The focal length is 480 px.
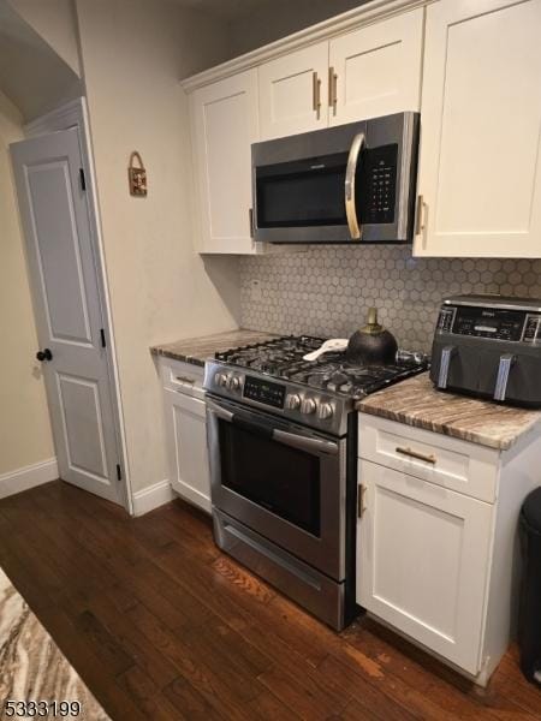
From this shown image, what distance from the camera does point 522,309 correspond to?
1.51 m

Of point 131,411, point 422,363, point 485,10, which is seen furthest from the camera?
point 131,411

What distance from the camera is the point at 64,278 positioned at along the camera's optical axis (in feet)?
8.73

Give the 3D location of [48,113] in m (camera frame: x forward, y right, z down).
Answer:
(2.48, -1.14, -1.27)

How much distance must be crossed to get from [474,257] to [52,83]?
2.16 m

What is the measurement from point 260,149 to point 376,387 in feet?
3.98

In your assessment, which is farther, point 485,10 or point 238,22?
point 238,22

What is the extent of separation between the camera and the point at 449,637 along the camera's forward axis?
5.25ft

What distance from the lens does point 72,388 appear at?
2857mm

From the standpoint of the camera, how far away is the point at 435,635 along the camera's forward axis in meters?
1.64

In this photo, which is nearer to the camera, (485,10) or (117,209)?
(485,10)

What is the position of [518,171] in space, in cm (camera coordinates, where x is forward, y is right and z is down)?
(151, 78, -59)

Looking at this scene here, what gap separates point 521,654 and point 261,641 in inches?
36.7

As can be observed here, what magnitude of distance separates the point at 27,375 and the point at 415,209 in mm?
2474

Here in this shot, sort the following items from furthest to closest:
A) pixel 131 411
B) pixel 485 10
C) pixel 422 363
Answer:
pixel 131 411 → pixel 422 363 → pixel 485 10

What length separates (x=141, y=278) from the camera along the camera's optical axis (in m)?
2.54

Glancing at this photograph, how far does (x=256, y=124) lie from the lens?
221cm

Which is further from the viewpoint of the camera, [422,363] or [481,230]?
[422,363]

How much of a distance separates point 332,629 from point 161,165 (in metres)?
2.33

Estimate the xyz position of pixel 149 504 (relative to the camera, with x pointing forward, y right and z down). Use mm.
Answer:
(2771, -695, 826)

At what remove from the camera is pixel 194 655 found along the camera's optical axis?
1.82 m

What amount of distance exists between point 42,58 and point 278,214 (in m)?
1.33

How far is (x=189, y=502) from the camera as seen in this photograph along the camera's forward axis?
2.82m
